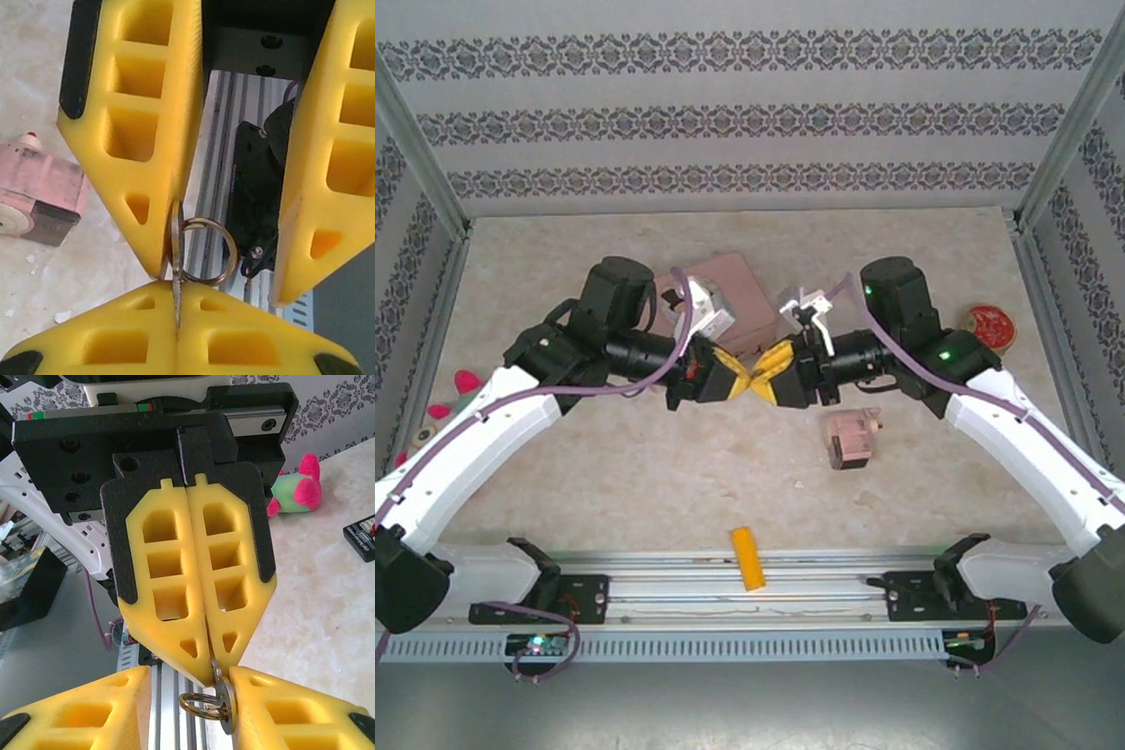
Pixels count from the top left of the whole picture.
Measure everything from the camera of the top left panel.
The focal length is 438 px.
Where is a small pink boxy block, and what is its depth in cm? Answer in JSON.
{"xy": [26, 198], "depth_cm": 34.2}
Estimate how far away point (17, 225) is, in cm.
35.3
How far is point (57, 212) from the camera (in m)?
0.347
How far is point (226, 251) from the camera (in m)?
0.466
